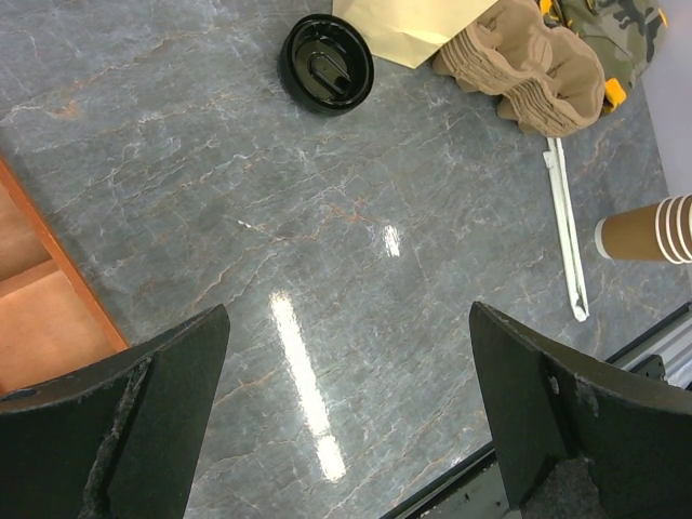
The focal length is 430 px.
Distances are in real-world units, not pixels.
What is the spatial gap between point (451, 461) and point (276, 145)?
387 mm

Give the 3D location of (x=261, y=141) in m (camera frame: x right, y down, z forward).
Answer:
(-0.085, -0.112, 0.396)

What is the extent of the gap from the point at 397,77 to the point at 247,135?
0.634 ft

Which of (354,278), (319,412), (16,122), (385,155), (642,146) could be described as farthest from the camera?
(642,146)

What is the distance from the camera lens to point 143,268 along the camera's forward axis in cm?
34.2

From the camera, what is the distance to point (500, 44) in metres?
0.488

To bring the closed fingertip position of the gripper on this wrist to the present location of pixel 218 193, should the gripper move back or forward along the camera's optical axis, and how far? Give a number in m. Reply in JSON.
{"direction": "forward", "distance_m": 0.225}

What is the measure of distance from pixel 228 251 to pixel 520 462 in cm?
31.4

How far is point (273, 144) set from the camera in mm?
401

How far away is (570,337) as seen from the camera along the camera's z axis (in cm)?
58.1

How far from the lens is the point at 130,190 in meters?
0.341

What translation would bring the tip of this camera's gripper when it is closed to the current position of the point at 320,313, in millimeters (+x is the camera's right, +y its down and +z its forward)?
(-29, 32, 262)

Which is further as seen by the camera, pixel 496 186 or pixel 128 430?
pixel 496 186

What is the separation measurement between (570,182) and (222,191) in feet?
1.607

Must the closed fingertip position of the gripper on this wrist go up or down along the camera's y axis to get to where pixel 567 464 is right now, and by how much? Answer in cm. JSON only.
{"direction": "down", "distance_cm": 2.2}

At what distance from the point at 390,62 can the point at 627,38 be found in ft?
1.402

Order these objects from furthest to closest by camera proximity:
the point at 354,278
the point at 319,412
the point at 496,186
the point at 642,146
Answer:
1. the point at 642,146
2. the point at 496,186
3. the point at 354,278
4. the point at 319,412

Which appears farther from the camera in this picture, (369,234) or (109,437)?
(369,234)

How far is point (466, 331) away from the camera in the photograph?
0.495 metres

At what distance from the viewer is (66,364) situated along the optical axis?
1.012 feet

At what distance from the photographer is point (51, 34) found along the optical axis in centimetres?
32.4

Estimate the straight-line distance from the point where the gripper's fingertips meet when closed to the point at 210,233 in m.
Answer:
0.254

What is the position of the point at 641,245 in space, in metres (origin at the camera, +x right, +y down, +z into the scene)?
(0.404, -0.021, 0.585)

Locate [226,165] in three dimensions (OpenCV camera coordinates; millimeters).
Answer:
(-113, -85, 379)

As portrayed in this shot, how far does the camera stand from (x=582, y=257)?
0.607 m

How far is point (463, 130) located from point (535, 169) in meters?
0.132

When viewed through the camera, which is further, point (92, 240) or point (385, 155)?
point (385, 155)
